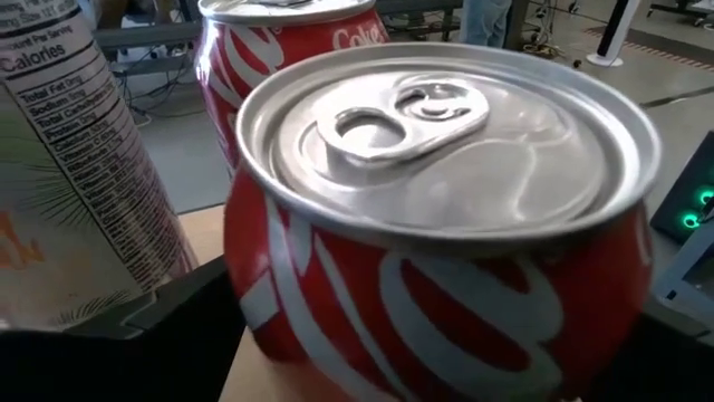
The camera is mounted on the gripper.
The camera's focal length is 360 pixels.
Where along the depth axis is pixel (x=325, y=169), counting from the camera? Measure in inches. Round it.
3 in

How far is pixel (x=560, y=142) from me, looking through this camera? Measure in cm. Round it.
8 cm

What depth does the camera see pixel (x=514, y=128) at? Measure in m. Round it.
0.08 m

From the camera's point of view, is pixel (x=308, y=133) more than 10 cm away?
no

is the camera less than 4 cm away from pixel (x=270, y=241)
no

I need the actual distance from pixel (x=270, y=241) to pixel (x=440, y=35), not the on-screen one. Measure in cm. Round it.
396 cm

